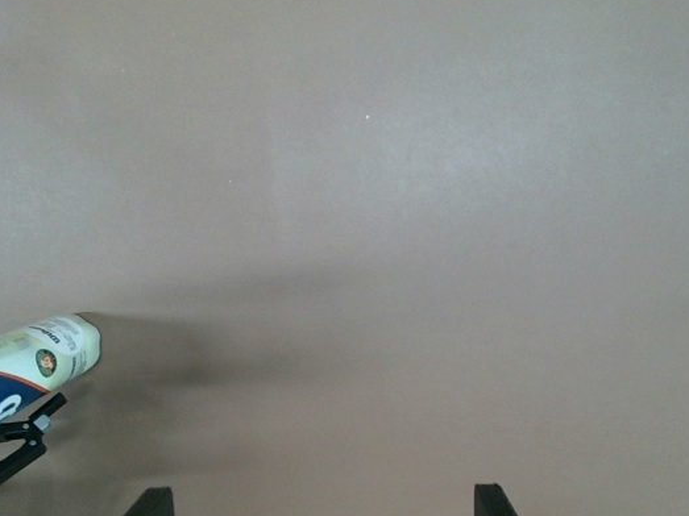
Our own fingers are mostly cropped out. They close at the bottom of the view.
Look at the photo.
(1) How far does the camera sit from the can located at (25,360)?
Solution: 46.8 cm
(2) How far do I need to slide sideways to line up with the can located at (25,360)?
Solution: Left 29.5 cm
